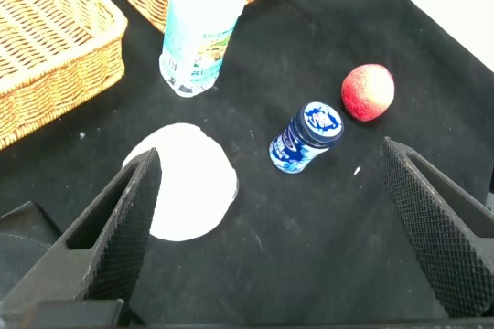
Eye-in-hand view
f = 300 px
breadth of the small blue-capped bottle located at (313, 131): 4.3 cm
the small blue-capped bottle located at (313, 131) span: 8.7 cm
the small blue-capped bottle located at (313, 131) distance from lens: 27.7 cm
